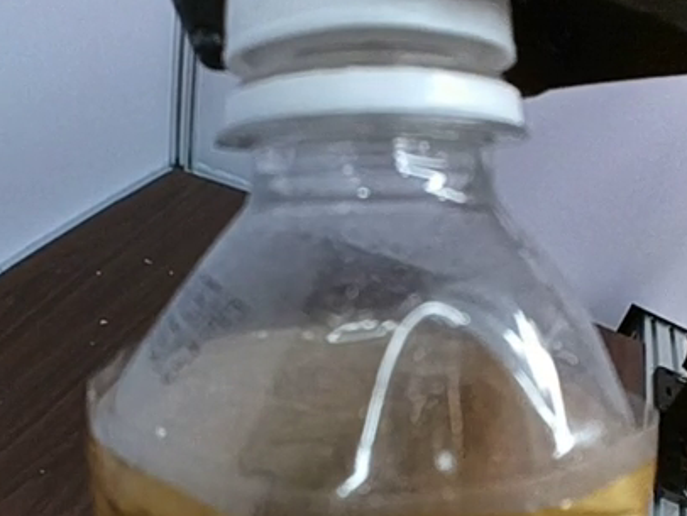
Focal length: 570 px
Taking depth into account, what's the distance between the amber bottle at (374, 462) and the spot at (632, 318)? 77.0 cm
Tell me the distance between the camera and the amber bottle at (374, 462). 4.9 cm
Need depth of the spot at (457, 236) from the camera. 6.2 cm
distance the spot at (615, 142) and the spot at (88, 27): 64.6 cm
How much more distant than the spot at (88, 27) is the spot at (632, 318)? 9.7 cm
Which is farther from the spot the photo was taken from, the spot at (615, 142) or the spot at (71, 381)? the spot at (615, 142)
